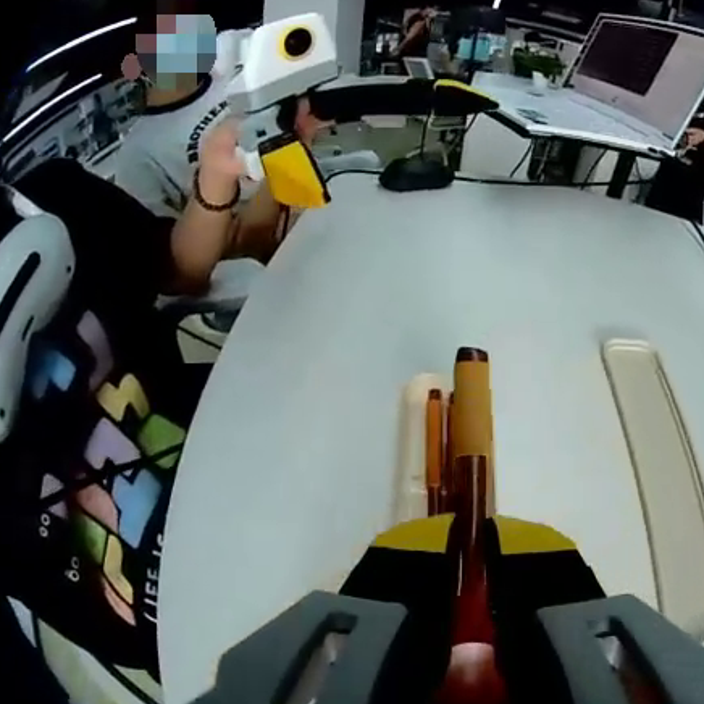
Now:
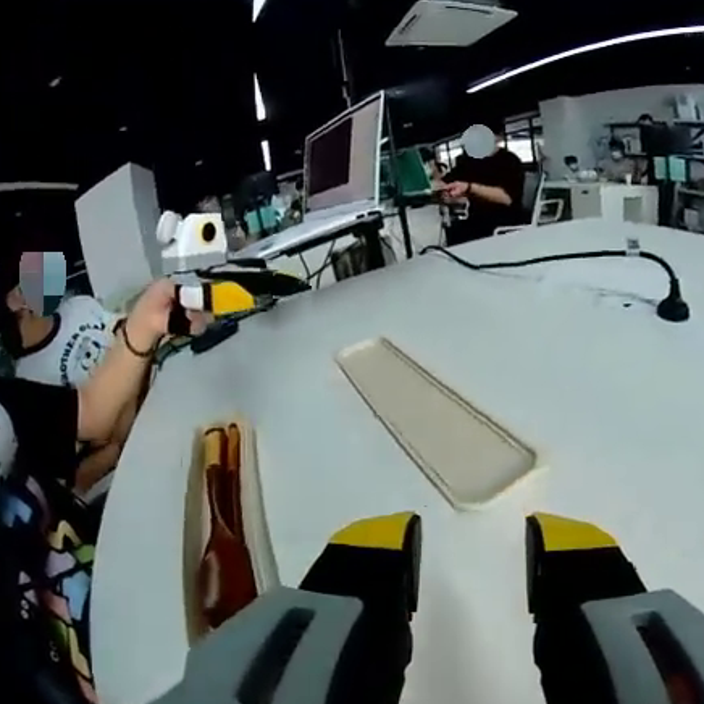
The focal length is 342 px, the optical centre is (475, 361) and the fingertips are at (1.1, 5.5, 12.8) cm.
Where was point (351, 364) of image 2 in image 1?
[616, 365]
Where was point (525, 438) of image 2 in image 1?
out of view
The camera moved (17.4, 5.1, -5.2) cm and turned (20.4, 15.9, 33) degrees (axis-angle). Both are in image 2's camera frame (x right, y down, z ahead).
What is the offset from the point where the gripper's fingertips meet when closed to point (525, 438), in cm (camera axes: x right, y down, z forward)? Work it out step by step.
Match in image 1: out of view, so can't triangulate
Depth by eye ≈ 20.3 cm
Right of the camera ≈ 3.1 cm
Down from the camera ≈ 4.7 cm
Offset = (right, down, depth) - fingertips = (3.1, 4.7, 20.3) - (1.1, 5.5, 12.8) = (2.0, -0.8, 7.5) cm
If I closed now, would that point be between the fingertips? no
